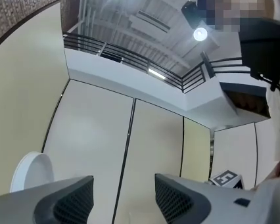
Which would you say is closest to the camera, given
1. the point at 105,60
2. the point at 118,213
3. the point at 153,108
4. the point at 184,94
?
the point at 118,213

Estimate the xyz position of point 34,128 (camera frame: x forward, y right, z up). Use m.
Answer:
(0.507, -0.809, -0.102)

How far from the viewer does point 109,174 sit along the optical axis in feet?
2.832

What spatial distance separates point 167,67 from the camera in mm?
5366

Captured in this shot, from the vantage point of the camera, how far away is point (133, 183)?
3.057 feet

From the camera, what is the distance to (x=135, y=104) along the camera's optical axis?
130.2 cm

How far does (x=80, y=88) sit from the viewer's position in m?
1.049

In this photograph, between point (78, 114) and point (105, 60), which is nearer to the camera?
point (78, 114)

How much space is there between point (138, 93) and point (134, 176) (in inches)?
66.29

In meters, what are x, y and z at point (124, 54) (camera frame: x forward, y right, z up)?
(2.863, -0.424, 1.758)

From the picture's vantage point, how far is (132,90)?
2.160 meters

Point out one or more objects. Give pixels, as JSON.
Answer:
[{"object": "lid", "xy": [32, 170]}]

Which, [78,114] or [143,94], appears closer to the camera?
[78,114]

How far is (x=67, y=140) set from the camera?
799mm

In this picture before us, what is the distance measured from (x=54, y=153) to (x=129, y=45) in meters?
5.170

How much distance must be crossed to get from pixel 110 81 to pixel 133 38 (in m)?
3.418

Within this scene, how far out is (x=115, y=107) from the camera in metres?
1.165

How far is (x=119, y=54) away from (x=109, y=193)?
313.1 centimetres
